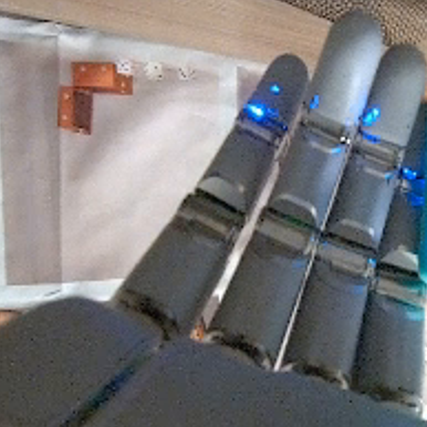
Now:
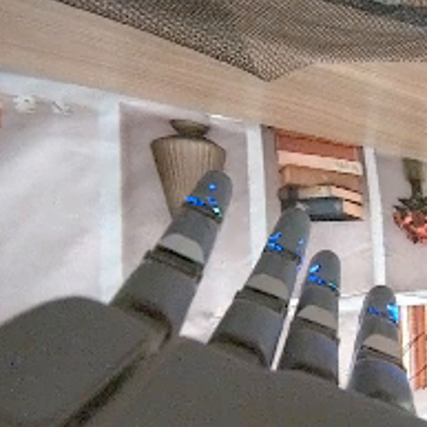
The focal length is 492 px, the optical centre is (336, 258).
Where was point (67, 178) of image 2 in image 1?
[190, 142]
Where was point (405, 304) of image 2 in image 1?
out of view
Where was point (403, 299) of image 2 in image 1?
out of view
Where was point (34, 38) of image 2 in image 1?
[166, 9]
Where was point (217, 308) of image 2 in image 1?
hidden
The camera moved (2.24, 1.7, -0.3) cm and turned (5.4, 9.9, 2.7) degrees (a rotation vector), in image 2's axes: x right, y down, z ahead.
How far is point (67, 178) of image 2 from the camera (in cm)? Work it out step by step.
Same point in image 1: (190, 142)
Lens distortion: small, but non-square pixels can throw off triangulation
Depth by eye ≈ 43.2 cm
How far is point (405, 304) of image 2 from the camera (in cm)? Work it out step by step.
Same point in image 1: out of view, so can't triangulate
Depth by eye ≈ 65.2 cm
